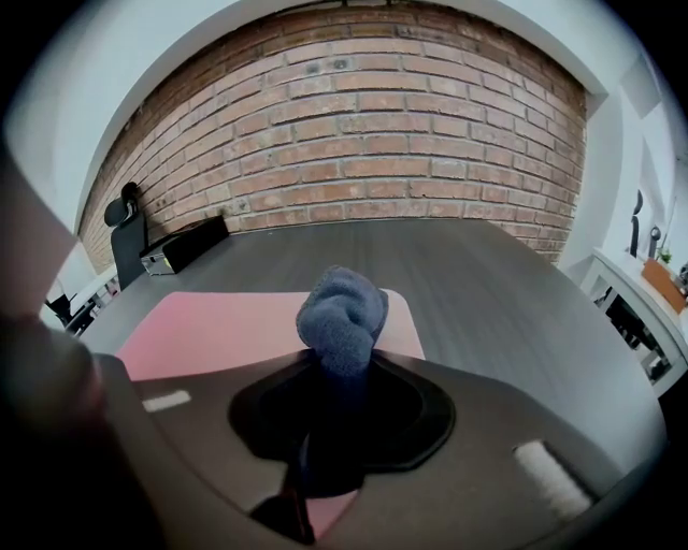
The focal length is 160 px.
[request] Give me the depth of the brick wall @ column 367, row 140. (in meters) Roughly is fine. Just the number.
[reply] 0.35
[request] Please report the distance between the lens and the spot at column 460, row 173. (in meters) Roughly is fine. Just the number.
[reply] 0.36
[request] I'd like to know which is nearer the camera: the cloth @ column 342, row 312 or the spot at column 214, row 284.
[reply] cloth @ column 342, row 312
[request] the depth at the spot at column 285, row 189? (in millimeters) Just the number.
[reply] 435
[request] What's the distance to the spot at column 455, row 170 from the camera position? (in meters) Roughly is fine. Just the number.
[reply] 0.36
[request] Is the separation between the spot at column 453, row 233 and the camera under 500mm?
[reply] Yes
